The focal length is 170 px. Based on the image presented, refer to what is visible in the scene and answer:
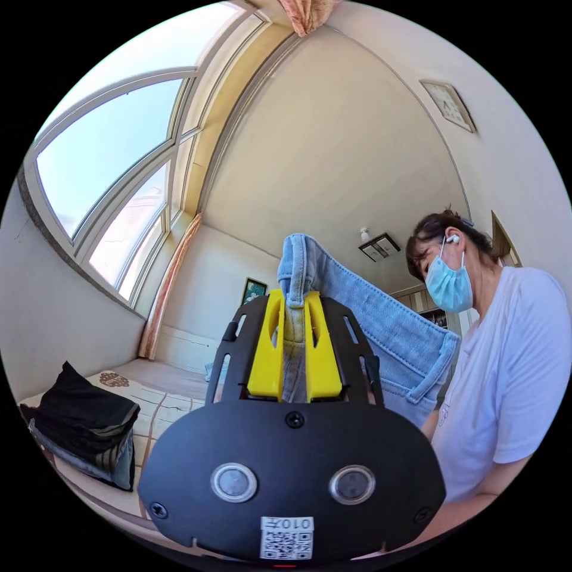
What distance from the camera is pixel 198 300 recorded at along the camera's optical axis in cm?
286.9

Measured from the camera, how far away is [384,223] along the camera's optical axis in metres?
2.508

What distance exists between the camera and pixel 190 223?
283.6cm

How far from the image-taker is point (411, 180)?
1672 millimetres

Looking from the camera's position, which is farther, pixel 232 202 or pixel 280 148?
pixel 232 202

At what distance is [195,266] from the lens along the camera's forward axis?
9.721ft

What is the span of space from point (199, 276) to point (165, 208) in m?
1.422

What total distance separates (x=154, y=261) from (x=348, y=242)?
366.1cm

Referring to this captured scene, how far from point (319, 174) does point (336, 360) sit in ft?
8.699

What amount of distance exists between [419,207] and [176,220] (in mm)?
4453

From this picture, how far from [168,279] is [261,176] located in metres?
2.249

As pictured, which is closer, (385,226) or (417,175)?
(417,175)

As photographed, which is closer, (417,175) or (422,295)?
(417,175)

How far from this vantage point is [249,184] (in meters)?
2.345

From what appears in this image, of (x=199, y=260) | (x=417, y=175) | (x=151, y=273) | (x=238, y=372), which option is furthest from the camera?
(x=199, y=260)

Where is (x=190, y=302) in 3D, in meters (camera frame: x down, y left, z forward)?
(0.202, 1.814, 2.785)

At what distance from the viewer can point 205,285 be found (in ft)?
9.817

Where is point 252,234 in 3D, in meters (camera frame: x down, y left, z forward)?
(-1.233, 0.768, 3.380)

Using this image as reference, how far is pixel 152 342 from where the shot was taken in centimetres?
194.7

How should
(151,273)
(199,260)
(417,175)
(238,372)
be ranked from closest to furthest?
1. (238,372)
2. (417,175)
3. (151,273)
4. (199,260)

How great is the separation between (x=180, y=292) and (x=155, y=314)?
723 mm

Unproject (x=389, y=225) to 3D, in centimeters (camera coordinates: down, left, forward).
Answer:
(-119.1, -182.3, 250.6)

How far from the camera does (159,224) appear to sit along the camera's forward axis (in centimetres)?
241.1
